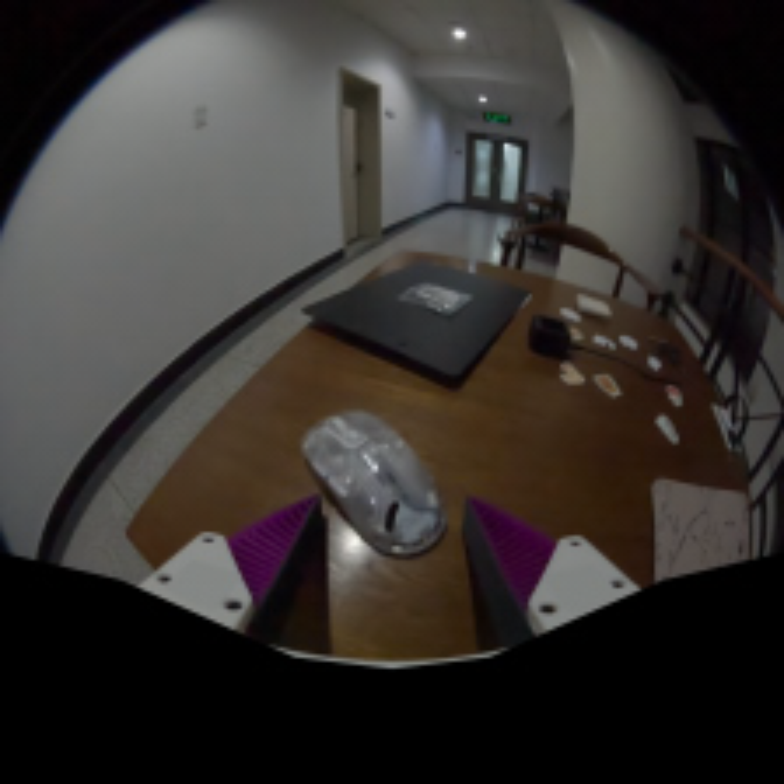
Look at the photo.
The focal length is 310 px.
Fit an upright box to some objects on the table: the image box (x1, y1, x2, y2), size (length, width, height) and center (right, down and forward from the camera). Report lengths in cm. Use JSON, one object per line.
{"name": "transparent computer mouse", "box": [301, 410, 444, 556], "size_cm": [11.5, 6.0, 3.3], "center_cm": [-1.4, 6.0, 20.4]}

